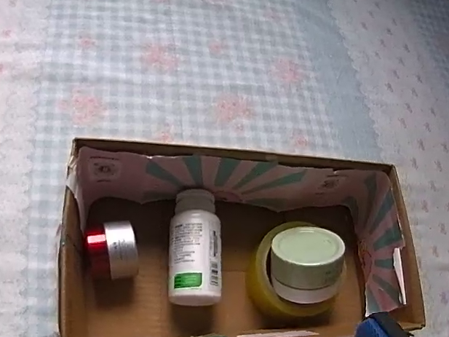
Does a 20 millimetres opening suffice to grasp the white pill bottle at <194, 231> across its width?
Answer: No
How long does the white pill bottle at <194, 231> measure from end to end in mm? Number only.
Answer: 111
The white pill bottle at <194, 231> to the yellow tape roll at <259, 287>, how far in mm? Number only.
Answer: 81
